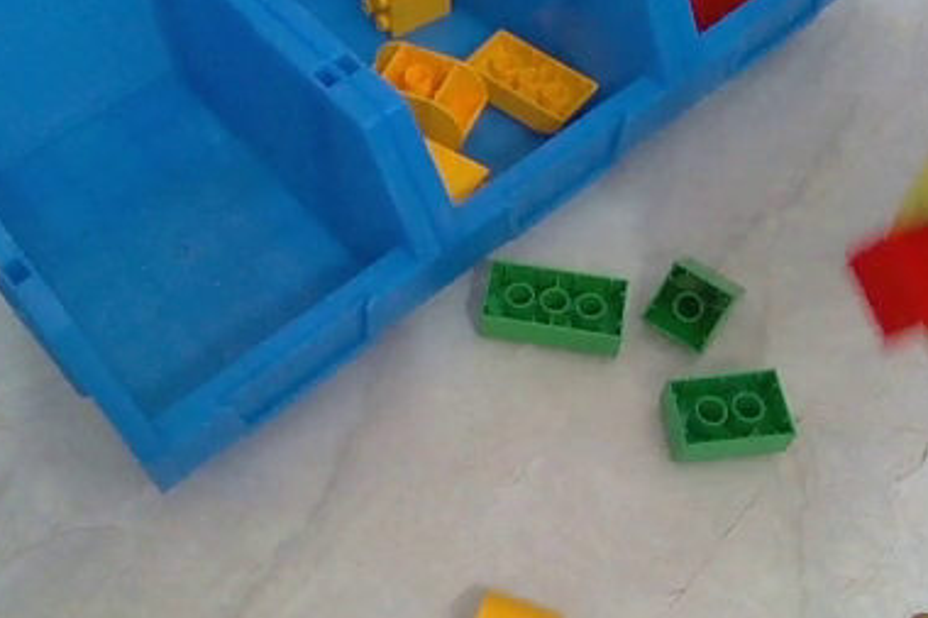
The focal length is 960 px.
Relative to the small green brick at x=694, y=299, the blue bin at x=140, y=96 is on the left in the image.
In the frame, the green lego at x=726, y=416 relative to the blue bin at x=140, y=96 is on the right.
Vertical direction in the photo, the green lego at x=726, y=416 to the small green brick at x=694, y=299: up.
